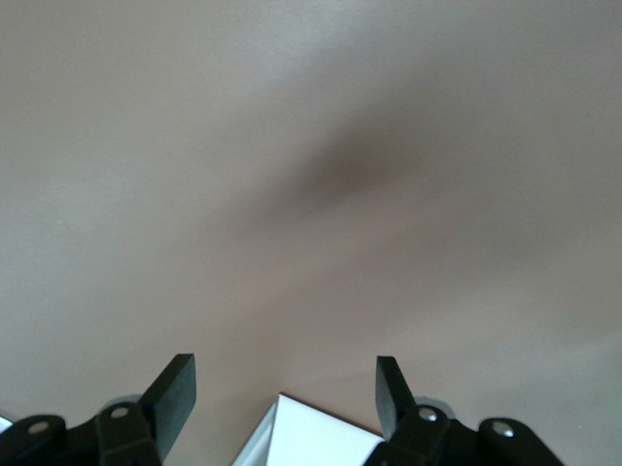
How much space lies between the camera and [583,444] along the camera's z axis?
504mm

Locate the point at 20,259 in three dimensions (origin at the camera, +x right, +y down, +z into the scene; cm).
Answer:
(-33.8, 2.9, 43.1)

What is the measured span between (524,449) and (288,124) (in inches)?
11.71

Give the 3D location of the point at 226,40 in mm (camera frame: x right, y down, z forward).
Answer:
(-72, -161, 309)

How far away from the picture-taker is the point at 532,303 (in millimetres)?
405

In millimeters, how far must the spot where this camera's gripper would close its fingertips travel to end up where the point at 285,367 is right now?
333

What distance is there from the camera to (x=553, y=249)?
1.224 ft

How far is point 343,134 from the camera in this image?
0.34 meters

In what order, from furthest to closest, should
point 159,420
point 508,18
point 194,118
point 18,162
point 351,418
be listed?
point 351,418
point 18,162
point 194,118
point 508,18
point 159,420

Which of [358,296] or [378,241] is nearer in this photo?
[378,241]

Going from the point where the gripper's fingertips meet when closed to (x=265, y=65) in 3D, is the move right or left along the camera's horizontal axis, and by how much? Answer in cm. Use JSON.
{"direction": "left", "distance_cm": 2.9}

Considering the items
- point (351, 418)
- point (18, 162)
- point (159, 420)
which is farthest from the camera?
point (351, 418)

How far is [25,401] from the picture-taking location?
0.55 m

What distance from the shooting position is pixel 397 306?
1.378 ft

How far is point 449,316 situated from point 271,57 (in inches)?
12.76

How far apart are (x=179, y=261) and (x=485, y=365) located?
380 mm

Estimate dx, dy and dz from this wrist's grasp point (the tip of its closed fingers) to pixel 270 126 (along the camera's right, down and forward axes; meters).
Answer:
(-0.028, -0.157, 0.176)

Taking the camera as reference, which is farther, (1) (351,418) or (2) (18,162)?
(1) (351,418)

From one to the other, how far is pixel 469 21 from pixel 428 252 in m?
0.21

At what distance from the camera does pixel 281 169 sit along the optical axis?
0.36 m

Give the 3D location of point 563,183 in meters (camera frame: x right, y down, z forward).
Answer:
(0.230, -0.047, 0.343)

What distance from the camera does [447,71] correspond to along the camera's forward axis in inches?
12.12

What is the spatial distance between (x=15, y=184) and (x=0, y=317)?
202 millimetres

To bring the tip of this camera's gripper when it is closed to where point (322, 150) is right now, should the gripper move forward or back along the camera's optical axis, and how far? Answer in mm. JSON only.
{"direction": "forward", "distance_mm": 182}

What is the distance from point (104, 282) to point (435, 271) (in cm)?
37.6

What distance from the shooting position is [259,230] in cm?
38.9
